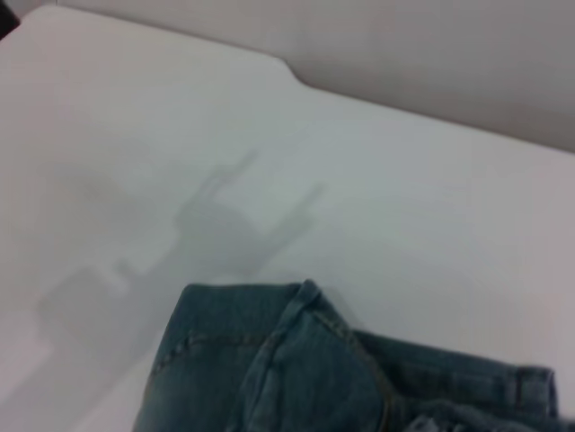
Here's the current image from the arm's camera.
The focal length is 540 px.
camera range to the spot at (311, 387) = 30 cm
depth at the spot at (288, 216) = 40 cm
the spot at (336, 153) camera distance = 42 cm
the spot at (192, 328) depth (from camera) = 35 cm
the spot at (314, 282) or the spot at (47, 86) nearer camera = the spot at (314, 282)
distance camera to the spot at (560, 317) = 31 cm
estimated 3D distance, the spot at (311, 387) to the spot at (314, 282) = 7 cm
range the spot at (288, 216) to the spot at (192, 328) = 11 cm
